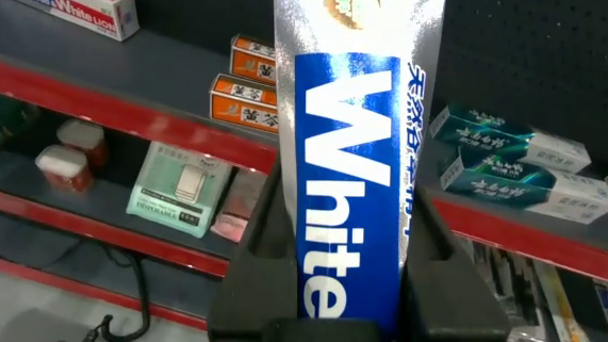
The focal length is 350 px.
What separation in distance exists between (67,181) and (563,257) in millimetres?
891

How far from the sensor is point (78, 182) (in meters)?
0.751

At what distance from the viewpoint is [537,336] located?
0.770 meters

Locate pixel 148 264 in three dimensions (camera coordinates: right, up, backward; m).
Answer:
(-0.486, -0.291, -1.089)

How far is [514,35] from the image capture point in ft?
1.870

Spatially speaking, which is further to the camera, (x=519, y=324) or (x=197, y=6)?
(x=519, y=324)

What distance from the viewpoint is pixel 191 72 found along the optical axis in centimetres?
46.7

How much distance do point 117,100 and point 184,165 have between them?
0.355 metres

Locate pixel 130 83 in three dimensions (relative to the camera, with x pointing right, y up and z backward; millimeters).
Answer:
(-215, 108, -430)

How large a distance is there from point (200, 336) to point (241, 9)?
3.193ft

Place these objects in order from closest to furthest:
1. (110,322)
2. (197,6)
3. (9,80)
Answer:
(9,80)
(197,6)
(110,322)

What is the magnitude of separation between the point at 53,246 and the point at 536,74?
1307 millimetres

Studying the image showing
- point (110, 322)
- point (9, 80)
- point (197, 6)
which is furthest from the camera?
point (110, 322)

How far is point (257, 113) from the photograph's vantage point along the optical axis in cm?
40.9

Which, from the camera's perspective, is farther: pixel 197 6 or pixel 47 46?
pixel 197 6

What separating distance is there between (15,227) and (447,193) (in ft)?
4.033

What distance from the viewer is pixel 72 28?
0.477 meters

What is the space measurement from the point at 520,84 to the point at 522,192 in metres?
0.298

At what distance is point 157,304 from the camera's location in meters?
1.042

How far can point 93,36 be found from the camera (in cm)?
47.4

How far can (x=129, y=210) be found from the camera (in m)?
0.758

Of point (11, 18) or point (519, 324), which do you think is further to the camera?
point (519, 324)

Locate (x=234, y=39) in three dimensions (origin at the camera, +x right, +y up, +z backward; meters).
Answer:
(-0.093, 0.174, -0.462)
